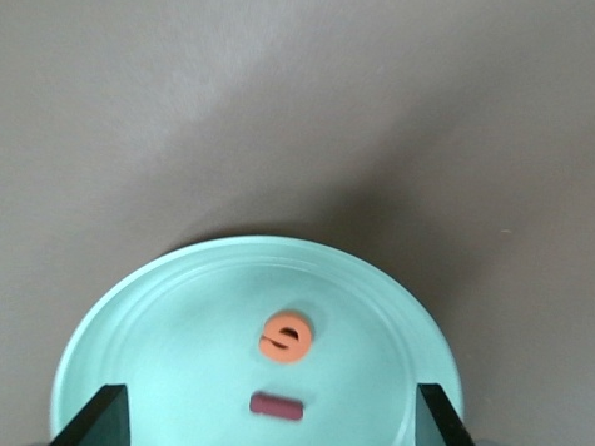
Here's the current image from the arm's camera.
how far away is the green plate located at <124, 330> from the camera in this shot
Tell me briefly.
I'd estimate 9.3 in.
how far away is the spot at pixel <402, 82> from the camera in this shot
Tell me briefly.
I'd estimate 8.8 in.
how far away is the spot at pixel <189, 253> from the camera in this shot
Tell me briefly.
I'd estimate 8.4 in.
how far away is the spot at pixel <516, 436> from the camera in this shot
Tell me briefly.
I'd estimate 10.8 in.
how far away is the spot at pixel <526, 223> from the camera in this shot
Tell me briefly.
I'd estimate 9.6 in.
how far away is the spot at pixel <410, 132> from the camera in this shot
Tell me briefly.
I'd estimate 9.1 in.
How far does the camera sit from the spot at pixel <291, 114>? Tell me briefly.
The camera is 8.9 in from the spot at pixel <291, 114>.
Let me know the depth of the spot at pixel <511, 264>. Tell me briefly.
9.8 in.
